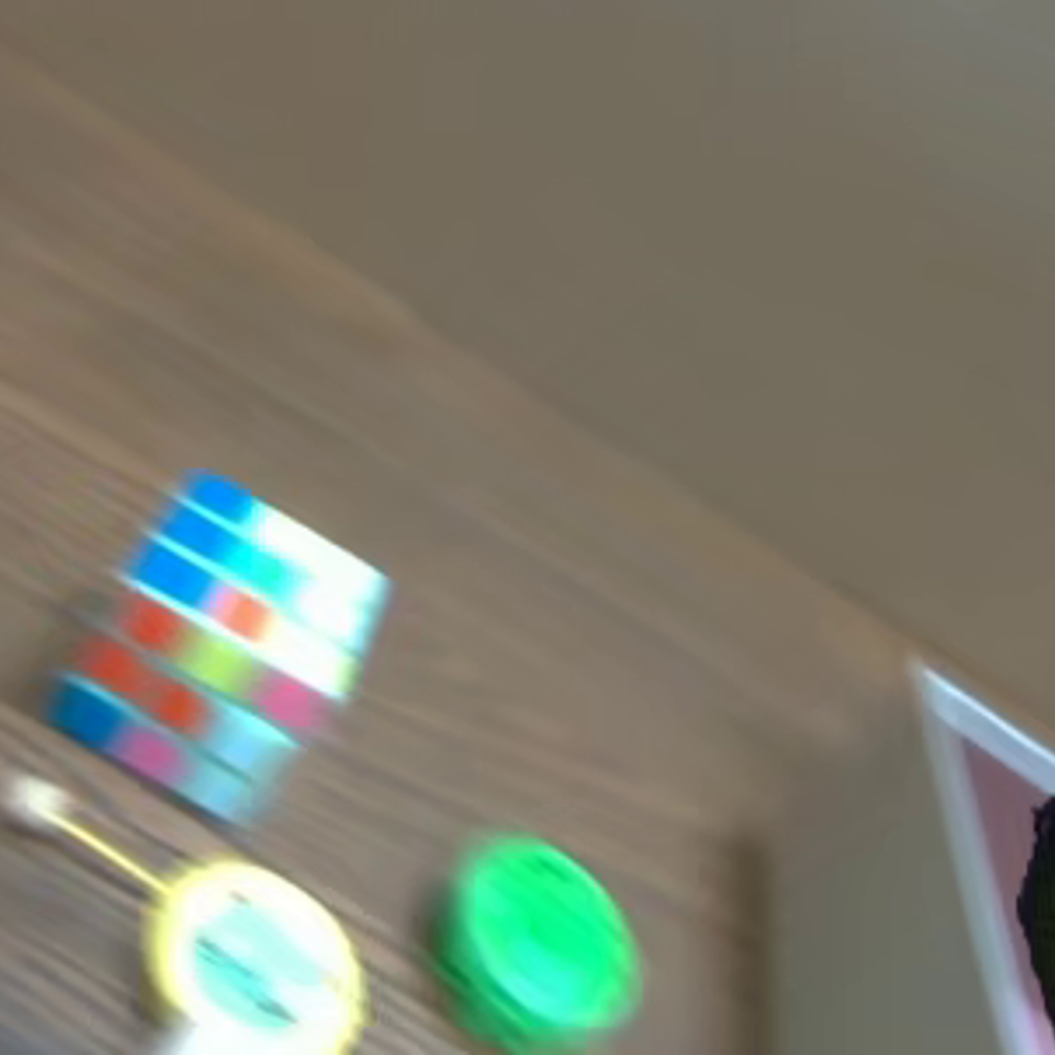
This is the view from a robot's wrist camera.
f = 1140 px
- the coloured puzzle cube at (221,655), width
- 5.8 centimeters
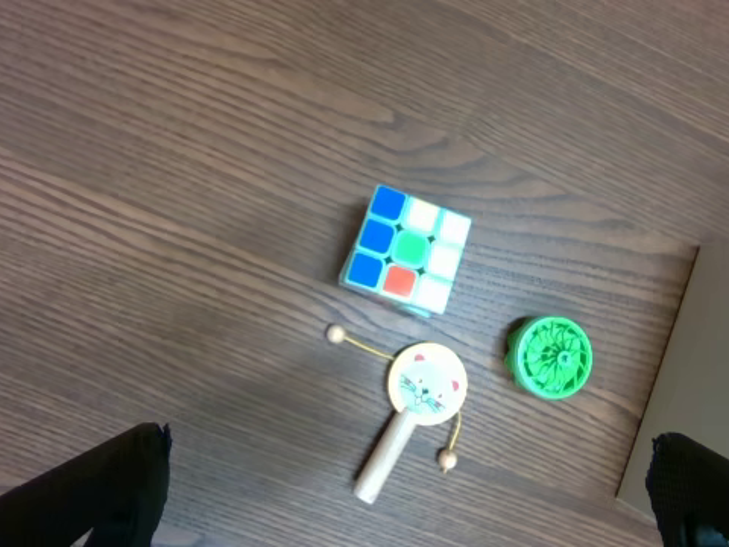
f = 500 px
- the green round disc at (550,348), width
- 5.4 centimeters
